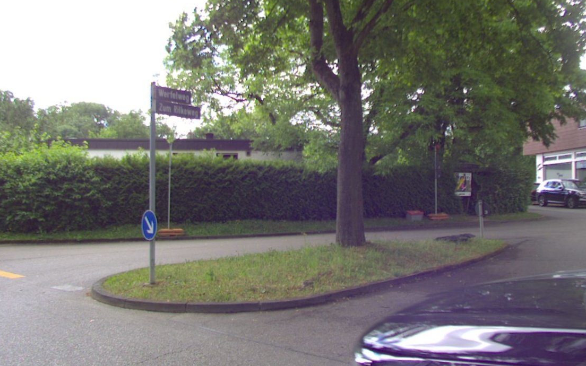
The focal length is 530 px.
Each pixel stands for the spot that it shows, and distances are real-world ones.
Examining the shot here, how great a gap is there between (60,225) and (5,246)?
5.80ft

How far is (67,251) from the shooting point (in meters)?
14.2

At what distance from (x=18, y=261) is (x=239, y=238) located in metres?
7.67

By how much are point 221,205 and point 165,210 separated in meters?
2.01

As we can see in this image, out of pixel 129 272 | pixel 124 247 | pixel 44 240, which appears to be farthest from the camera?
pixel 44 240

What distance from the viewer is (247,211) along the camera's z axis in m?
19.7

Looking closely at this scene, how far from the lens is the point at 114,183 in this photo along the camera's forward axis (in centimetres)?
1783

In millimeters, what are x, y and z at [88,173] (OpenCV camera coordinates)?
(-6705, -305, 17264)

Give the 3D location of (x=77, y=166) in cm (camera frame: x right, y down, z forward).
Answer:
(-706, -53, 1727)

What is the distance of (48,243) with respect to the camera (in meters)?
16.4

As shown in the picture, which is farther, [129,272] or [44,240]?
[44,240]

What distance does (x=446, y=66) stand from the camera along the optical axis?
14.3 meters

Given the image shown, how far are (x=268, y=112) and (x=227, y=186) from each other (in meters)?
9.61

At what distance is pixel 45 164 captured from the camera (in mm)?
16833

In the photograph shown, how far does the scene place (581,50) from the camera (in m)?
10.9

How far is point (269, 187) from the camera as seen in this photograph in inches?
783

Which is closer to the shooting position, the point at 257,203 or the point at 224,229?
the point at 224,229

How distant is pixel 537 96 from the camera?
21.8 metres

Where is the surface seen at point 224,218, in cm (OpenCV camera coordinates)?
(-253, 125, 1937)

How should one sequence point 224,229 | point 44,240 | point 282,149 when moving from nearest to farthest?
point 44,240, point 224,229, point 282,149

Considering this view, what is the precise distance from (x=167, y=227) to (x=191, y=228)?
1.14 meters

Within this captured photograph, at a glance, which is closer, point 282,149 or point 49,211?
point 49,211

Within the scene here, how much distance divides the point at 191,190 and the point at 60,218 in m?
4.37
